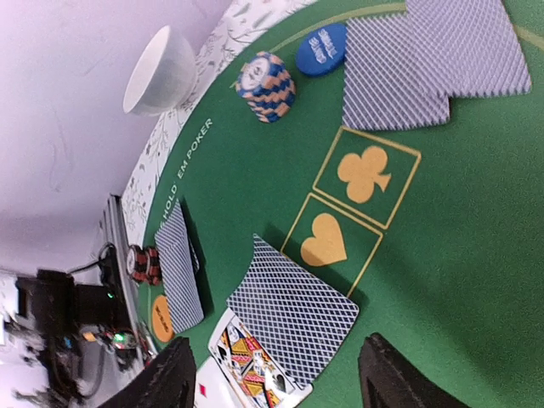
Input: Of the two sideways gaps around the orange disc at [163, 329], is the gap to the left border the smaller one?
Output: yes
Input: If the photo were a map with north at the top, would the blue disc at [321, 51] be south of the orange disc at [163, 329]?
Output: no
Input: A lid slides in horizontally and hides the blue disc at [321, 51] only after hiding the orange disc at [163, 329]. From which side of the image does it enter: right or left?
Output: left
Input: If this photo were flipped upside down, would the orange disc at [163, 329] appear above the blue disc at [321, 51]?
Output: yes
